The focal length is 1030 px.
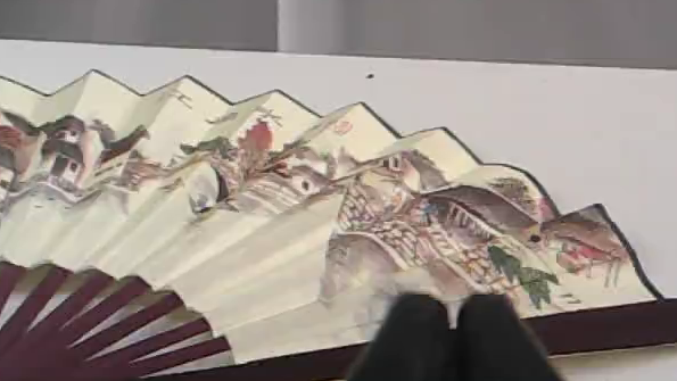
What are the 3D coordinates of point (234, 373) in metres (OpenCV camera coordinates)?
(-0.038, 0.067, 0.394)

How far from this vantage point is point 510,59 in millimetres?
1429

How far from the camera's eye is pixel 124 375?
0.396 meters

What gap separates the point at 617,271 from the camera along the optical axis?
0.471 metres

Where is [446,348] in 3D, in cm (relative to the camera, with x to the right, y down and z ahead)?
(1.0, 1.5, 10.0)

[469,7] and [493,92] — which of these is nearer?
[493,92]

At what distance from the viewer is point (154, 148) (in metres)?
0.568

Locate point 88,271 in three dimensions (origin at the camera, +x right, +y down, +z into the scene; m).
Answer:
(-0.107, 0.034, 0.464)

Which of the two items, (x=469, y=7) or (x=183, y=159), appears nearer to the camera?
(x=183, y=159)

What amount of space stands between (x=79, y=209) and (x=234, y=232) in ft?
0.258

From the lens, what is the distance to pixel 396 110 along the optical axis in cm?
61.7

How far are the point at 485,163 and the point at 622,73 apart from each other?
6.62 inches

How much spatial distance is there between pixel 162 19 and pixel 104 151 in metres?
0.941

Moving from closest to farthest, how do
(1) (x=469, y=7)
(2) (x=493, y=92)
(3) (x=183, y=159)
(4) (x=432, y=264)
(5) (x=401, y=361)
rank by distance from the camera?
(5) (x=401, y=361), (4) (x=432, y=264), (3) (x=183, y=159), (2) (x=493, y=92), (1) (x=469, y=7)

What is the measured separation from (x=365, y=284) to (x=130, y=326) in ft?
0.320

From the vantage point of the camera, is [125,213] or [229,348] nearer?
[229,348]

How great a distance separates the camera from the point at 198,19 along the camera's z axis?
1.459 m

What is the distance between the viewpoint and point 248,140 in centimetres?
57.6

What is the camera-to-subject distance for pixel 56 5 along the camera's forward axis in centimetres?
149.6

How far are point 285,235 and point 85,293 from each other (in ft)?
0.296

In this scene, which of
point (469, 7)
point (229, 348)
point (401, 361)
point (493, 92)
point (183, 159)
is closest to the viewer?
point (401, 361)

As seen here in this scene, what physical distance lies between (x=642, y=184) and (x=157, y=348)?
27.3 cm

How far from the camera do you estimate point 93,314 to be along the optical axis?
1.418 ft
